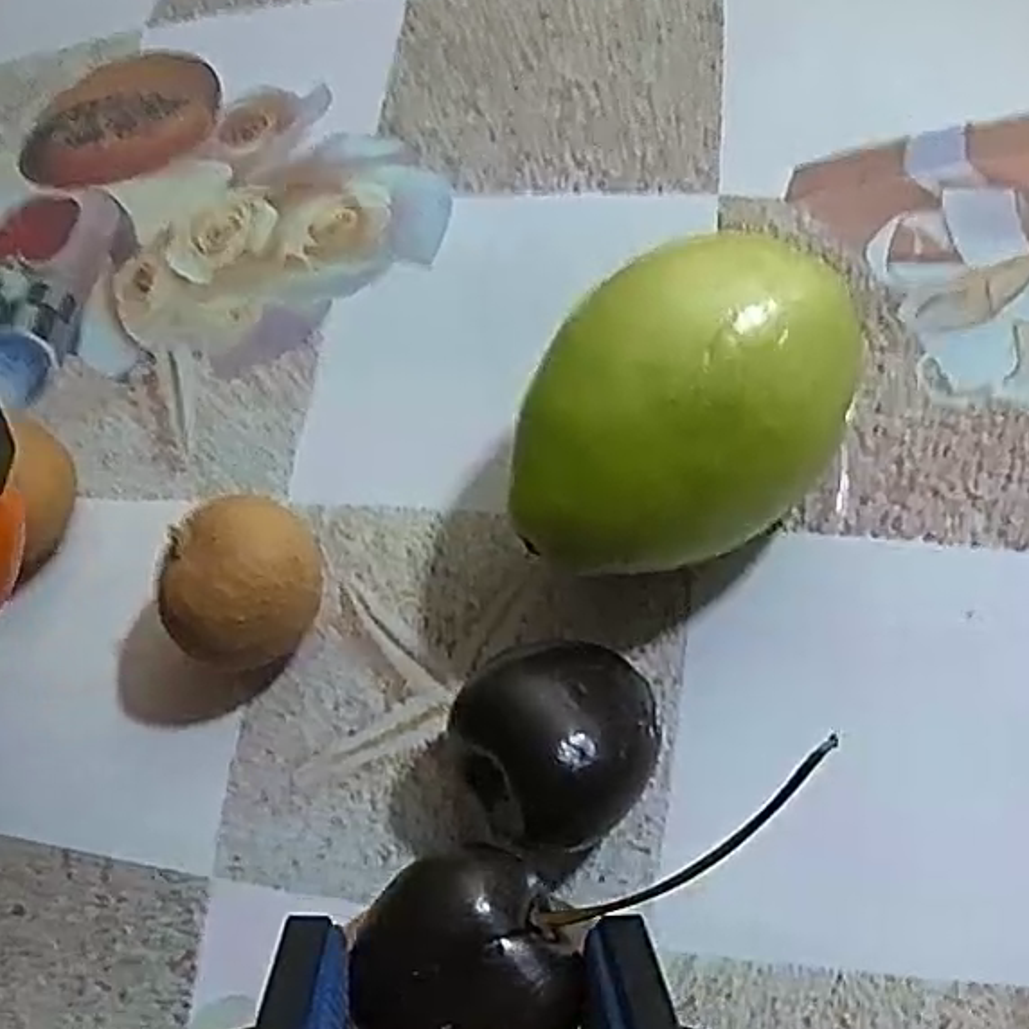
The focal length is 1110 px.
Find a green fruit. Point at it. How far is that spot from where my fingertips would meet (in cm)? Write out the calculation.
Where the fingertips would meet: pixel (461, 971), depth ≈ 12.9 cm
Green fruit: pixel (691, 400), depth ≈ 12.9 cm
Forward = object depth - fingertip depth = 12.9 - 12.9 = 0.0 cm
Right of the fingertips ≈ 2.8 cm
Down from the fingertips ≈ -6.9 cm
Straight-line distance = √(forward² + right² + down²) = √(0.0² + 2.8² + (-6.9)²) = 7.4 cm
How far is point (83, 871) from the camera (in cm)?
17.2
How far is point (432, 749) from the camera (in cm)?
16.3
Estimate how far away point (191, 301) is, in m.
0.198
